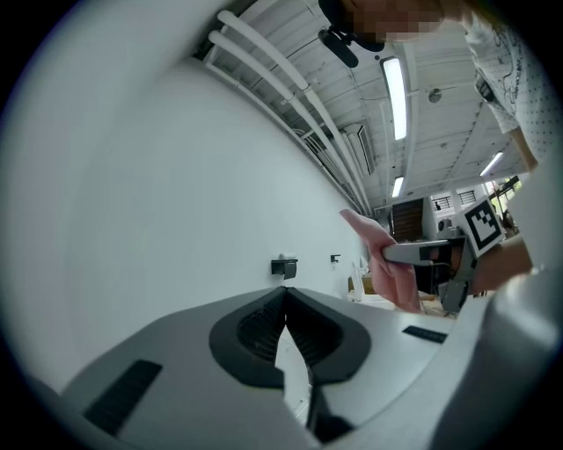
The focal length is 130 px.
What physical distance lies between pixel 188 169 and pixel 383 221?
733.1cm

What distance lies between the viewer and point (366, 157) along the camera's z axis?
1977 mm

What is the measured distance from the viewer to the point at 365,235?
0.199 meters

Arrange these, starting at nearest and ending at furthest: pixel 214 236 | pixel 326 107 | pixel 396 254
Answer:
pixel 396 254 < pixel 214 236 < pixel 326 107

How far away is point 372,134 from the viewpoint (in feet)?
5.787

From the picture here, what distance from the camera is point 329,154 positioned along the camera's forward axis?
197.4 centimetres

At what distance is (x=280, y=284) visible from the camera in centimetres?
90.9

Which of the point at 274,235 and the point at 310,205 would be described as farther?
the point at 310,205

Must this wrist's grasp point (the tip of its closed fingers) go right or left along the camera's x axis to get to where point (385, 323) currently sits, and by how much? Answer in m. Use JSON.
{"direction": "right", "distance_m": 0.046}

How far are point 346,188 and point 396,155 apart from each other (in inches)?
54.94

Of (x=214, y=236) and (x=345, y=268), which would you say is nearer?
(x=214, y=236)

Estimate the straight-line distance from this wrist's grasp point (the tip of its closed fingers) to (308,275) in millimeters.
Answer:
1217

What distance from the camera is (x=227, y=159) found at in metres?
0.760

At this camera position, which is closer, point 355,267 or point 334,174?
point 355,267

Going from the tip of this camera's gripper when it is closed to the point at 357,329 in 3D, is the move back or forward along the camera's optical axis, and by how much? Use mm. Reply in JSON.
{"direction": "back", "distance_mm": 59}

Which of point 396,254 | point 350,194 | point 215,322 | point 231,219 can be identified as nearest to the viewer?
point 215,322

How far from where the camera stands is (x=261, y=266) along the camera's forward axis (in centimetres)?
81.8

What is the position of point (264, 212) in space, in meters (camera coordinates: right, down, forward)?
(-0.131, -0.086, 0.938)

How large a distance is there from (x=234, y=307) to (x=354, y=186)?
335.6cm

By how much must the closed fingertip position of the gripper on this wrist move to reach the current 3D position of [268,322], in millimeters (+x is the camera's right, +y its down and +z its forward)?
(-18, 17, -28)

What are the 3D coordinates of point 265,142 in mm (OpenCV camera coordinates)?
(-161, -752, 1106)

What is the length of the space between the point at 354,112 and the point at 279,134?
1.218 metres

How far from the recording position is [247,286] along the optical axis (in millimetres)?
709

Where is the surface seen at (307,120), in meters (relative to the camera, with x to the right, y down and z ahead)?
(0.285, -1.193, 1.289)

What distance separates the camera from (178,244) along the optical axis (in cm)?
48.3

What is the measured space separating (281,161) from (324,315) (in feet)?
4.478

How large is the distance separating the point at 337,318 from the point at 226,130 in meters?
1.100
